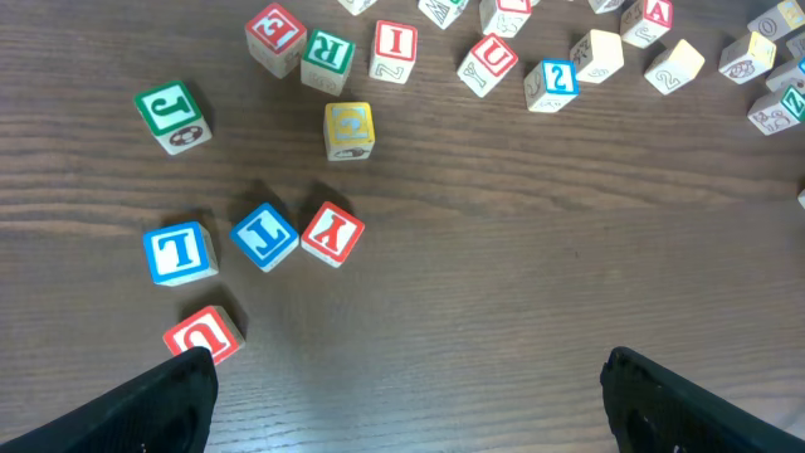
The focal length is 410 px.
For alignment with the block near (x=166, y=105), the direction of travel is left.
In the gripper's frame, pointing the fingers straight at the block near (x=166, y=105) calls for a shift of 5.7 inches left and 1.2 inches up.
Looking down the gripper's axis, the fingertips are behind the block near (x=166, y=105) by 7.2 inches.
